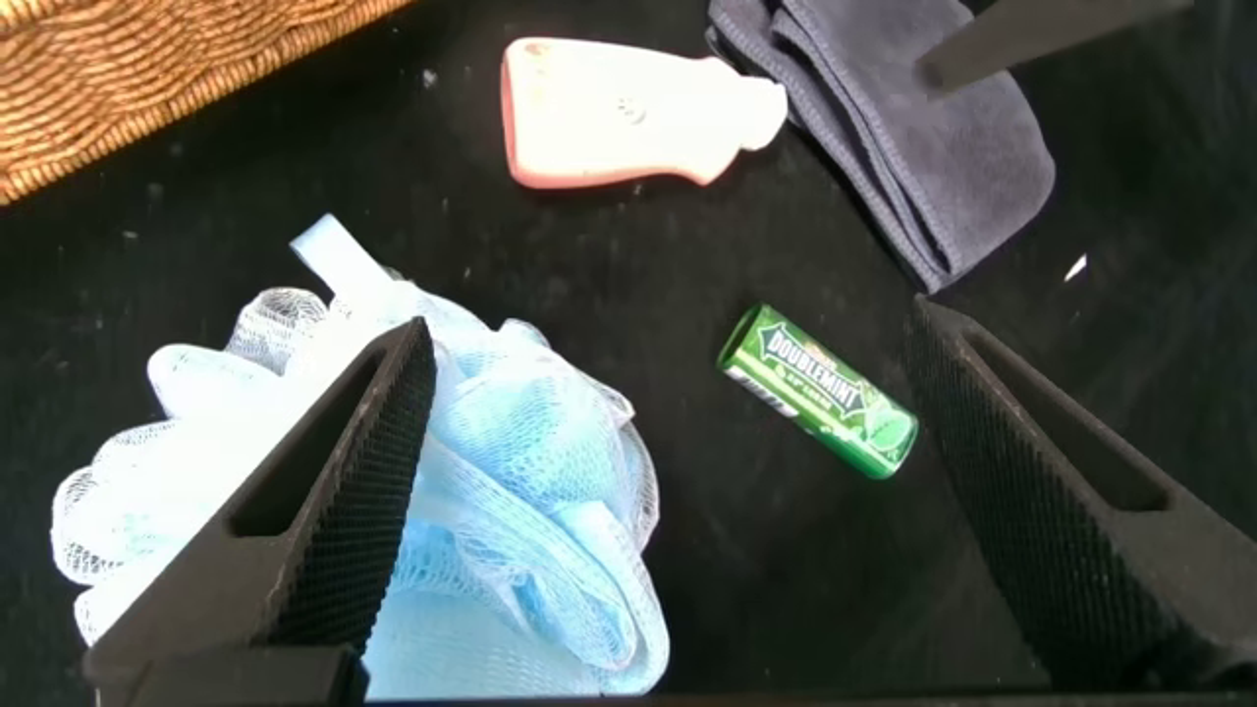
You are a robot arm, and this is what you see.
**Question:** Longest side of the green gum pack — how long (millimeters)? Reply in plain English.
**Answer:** The actual length of the green gum pack is close to 84 millimeters.

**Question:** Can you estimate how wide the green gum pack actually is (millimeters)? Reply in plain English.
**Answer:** Width-wise, the green gum pack comes in at 29 millimeters.

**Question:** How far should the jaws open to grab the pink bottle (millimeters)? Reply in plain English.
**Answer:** The pink bottle measures 46 millimeters across.

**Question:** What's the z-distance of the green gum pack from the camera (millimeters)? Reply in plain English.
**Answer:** The camera is separated from the green gum pack by 240 millimeters.

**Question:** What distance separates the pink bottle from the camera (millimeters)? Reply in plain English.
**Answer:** From the viewpoint of this photo, the pink bottle is 231 millimeters away.

